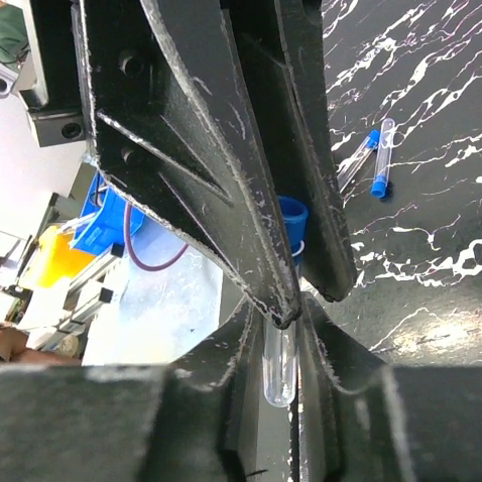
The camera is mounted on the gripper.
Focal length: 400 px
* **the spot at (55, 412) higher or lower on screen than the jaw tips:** lower
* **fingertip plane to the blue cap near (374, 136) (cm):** 26.0
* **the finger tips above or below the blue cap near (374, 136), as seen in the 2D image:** below
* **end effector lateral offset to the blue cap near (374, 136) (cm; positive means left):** -9.3
